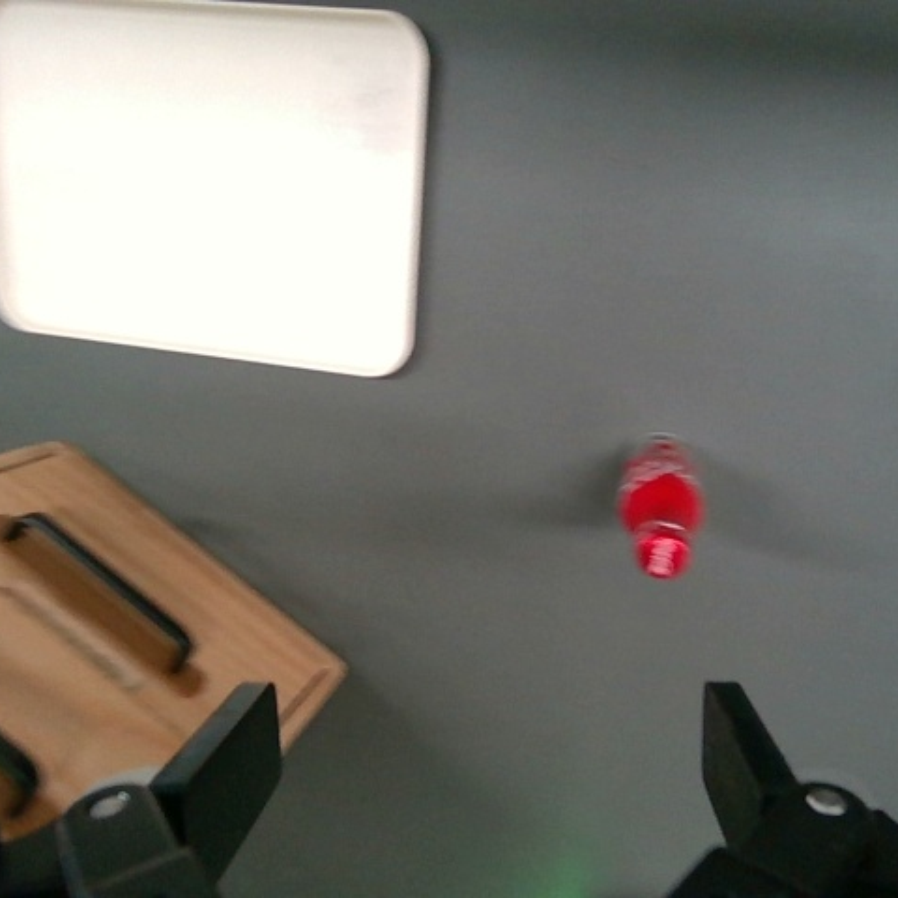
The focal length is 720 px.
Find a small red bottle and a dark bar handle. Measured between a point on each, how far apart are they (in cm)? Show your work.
Small red bottle: at (661, 504), depth: about 44.8 cm
Dark bar handle: at (38, 522), depth: about 54.6 cm
Gap in the image plane: about 45.7 cm
Depth gap = 54.6 - 44.8 = 9.8 cm
Distance = sqrt(gap in the image plane^2 + depth gap^2) = sqrt(45.7^2 + 9.8^2) = 46.7 cm
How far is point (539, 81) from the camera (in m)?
0.523
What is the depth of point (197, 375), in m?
0.627
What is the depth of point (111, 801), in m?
0.097
